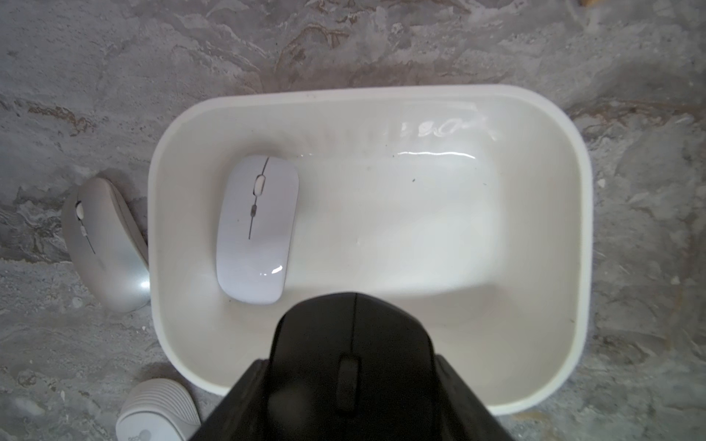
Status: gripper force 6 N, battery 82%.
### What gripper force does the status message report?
6 N

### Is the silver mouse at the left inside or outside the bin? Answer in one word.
Outside

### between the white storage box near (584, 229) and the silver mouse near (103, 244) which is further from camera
the silver mouse

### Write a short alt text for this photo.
A gripper holds a dark computer mouse over a pale bin on a grey marbled surface, with other items around.

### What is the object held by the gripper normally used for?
Controlling a computer pointer

